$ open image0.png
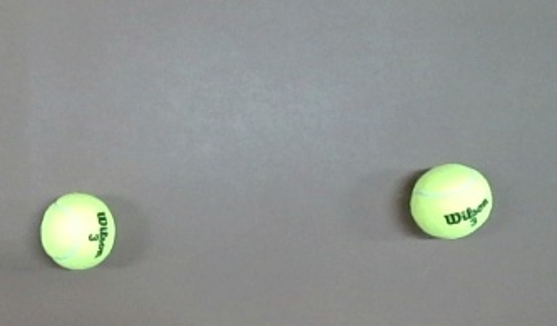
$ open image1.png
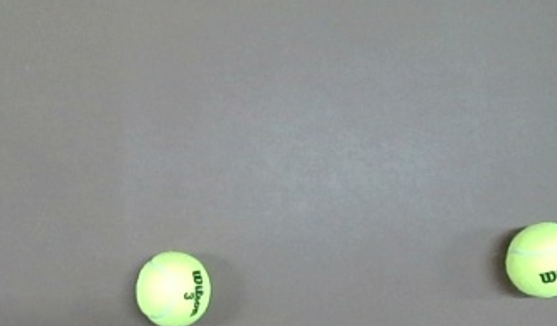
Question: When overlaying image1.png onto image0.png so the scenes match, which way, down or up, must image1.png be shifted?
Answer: up

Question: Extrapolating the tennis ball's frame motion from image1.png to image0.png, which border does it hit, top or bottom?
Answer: top

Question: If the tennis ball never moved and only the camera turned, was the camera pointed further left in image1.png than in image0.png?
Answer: yes

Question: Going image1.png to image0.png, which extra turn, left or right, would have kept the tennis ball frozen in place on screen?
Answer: left

